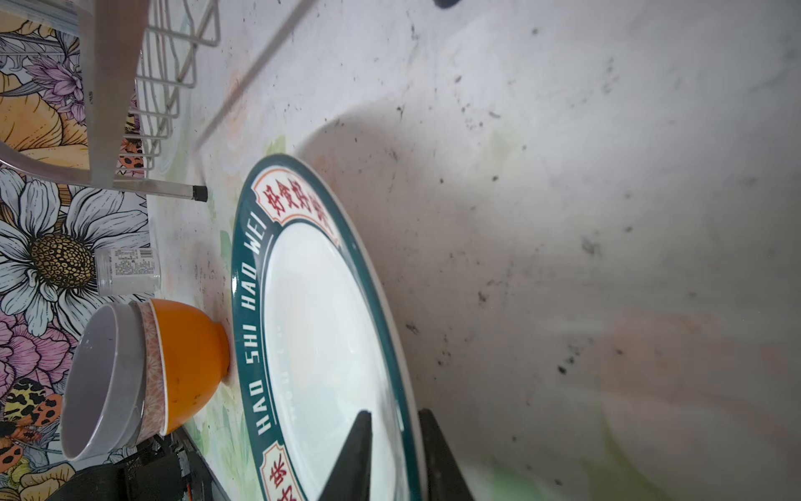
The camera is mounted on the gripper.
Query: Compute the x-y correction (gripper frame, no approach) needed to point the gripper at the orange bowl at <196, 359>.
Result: The alignment correction needed for the orange bowl at <196, 359> in the tool frame is 6.7 inches to the left and 3.6 inches down.
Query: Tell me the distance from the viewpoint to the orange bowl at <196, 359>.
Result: The picture puts the orange bowl at <196, 359> at a depth of 9.7 inches.
